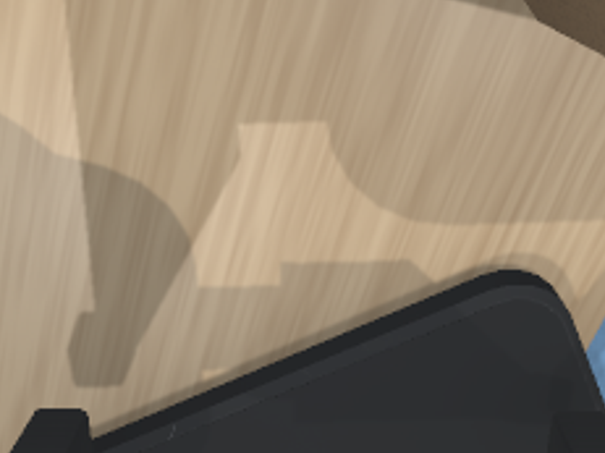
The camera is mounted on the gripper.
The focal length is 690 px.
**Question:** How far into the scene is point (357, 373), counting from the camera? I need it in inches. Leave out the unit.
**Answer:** 4.6

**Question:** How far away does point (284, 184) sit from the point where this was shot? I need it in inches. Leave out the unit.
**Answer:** 4.4

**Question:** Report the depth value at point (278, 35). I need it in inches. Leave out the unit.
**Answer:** 3.9

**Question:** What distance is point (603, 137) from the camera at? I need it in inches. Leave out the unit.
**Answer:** 4.3

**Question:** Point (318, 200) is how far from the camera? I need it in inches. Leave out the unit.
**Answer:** 4.4

